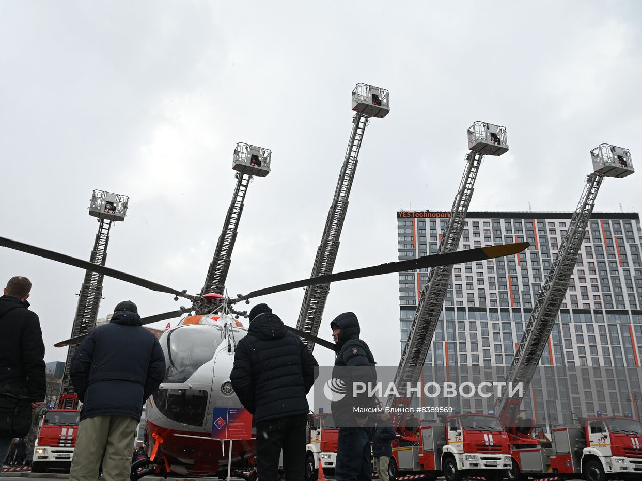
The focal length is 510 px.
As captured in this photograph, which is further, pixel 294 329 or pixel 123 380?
pixel 294 329

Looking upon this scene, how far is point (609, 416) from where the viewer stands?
1281 centimetres

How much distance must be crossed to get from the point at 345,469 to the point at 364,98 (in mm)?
20041

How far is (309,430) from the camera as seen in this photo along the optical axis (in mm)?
15324

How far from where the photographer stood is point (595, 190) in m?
25.4

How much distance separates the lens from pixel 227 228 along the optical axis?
24893 mm

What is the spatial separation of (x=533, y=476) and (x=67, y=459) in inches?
467

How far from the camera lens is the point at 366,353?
5.08m

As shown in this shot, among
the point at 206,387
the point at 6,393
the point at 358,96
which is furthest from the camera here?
the point at 358,96

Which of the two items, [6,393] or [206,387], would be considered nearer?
[6,393]

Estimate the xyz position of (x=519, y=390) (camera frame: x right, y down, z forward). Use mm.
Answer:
(10448, 7890, 27114)

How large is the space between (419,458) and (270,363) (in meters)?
12.0

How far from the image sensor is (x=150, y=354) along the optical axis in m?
4.16

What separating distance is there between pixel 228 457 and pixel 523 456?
428 inches

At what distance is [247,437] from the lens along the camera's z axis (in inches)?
224

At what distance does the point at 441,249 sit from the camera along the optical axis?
85.7 ft

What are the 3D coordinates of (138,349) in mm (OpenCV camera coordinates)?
(-1444, 861, 4043)

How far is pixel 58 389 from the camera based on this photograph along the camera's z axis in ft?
156

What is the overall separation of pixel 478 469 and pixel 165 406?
9.32 meters

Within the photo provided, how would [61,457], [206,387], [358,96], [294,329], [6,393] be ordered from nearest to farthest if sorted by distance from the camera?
[6,393] → [206,387] → [294,329] → [61,457] → [358,96]

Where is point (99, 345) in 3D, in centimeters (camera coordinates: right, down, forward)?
(-173, 82, 399)

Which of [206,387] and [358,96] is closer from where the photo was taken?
[206,387]

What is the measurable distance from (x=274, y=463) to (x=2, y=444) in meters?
1.98
